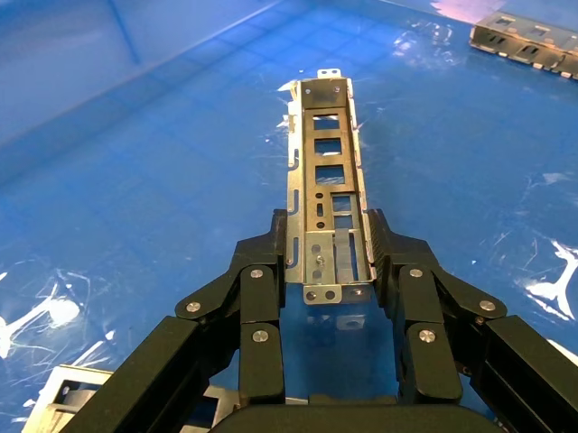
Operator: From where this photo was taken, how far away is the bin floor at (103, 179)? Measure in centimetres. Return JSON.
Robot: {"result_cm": 21.6}
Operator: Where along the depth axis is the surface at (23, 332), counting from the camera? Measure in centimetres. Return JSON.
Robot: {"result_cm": 16.5}
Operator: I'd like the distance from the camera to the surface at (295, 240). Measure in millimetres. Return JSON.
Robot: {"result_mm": 160}
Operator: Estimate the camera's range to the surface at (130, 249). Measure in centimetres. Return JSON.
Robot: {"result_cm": 18.6}
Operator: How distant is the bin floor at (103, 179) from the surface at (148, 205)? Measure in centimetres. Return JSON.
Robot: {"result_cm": 3.5}
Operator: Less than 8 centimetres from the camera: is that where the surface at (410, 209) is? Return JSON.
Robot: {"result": false}
